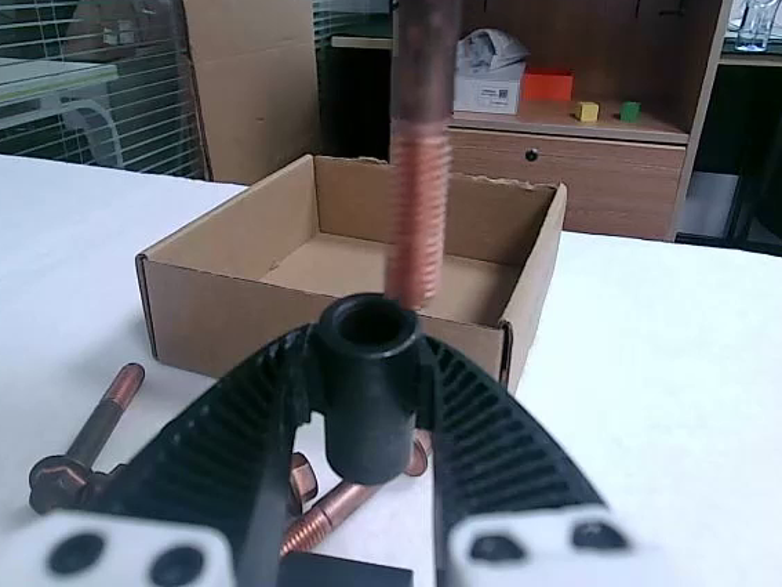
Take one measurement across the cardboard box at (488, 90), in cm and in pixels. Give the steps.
Real span: about 8.1 cm
Endpoints: (488, 71), (488, 112)
Span in pixels = 112 - 71 = 41 px
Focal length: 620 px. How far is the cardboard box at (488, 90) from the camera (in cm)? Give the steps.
Depth = focal length * real span / span in pixels = 620 * 8.1 / 41 = 122.5 cm
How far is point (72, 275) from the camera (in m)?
0.35
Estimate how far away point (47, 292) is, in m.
0.33
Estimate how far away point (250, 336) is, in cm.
24.7
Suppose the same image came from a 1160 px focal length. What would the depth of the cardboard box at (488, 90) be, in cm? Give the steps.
Depth = focal length * real span / span in pixels = 1160 * 8.1 / 41 = 229.2 cm
